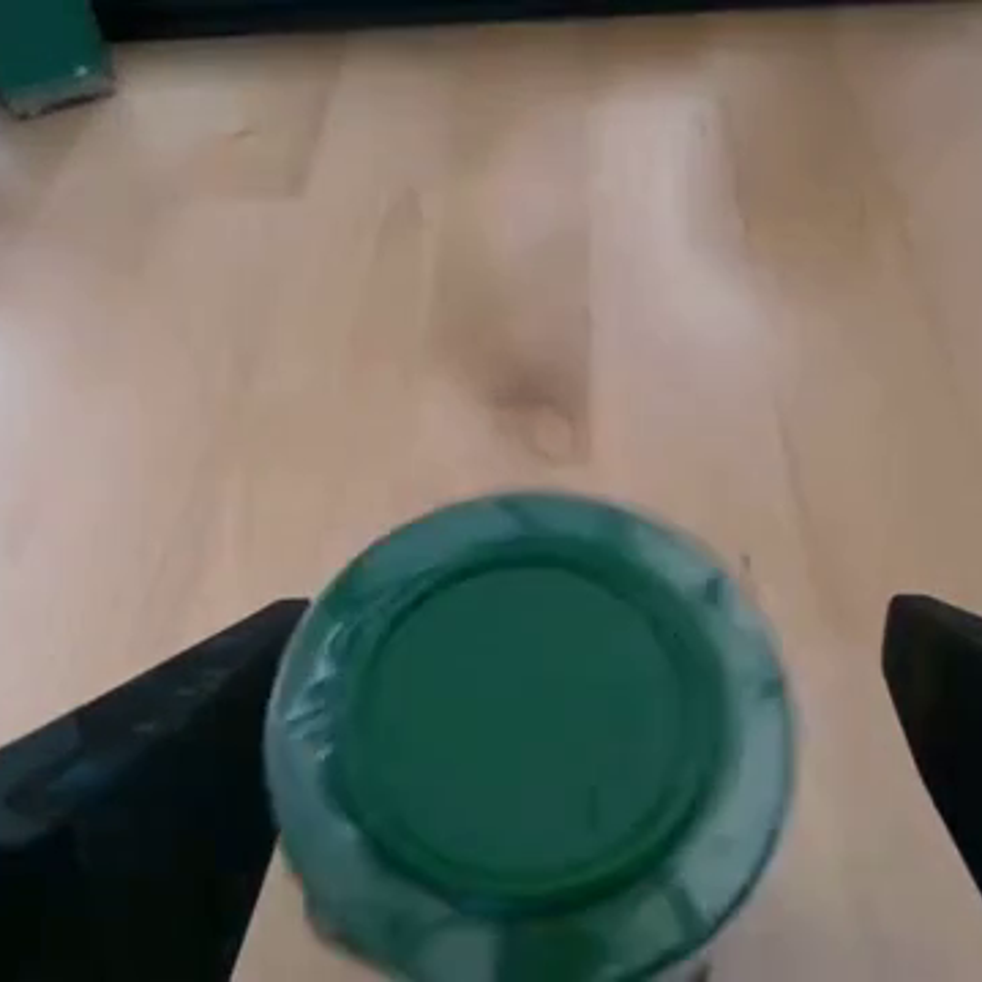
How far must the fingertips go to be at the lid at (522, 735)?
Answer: 0.037 m
